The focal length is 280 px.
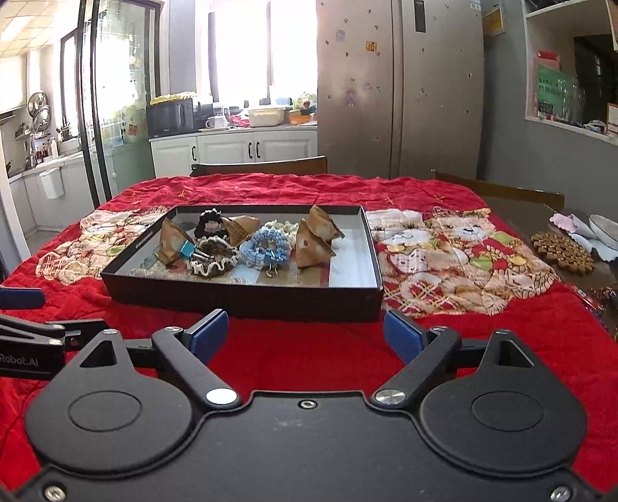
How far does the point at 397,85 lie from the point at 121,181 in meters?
1.985

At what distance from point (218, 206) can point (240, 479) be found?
45.8 cm

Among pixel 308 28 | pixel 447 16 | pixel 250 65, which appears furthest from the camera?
pixel 250 65

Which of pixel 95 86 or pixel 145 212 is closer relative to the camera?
pixel 145 212

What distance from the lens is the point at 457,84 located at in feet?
3.923

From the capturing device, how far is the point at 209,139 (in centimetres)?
189.1

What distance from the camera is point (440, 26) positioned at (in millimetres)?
1059

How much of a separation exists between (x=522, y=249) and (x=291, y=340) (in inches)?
15.34

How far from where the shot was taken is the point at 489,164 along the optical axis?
1.314 meters

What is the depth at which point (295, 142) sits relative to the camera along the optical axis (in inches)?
71.98

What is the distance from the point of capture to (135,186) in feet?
2.349

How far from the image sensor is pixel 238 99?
7.124ft

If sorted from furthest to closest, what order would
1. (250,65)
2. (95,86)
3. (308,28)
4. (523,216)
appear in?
1. (250,65)
2. (308,28)
3. (95,86)
4. (523,216)

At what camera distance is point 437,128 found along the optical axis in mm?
1324

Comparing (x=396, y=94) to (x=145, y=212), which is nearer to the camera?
(x=145, y=212)

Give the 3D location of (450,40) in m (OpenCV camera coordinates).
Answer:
(0.745, -1.054, 1.086)

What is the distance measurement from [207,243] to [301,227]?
0.440 feet

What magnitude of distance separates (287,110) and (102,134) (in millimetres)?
1386

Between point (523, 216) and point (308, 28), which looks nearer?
point (523, 216)

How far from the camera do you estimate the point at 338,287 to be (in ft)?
0.837

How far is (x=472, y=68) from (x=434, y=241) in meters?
1.356

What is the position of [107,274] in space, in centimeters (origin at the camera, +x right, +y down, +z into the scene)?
(-23.4, 3.7, 27.7)

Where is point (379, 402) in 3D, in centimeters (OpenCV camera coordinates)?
(1.6, 3.5, 5.4)
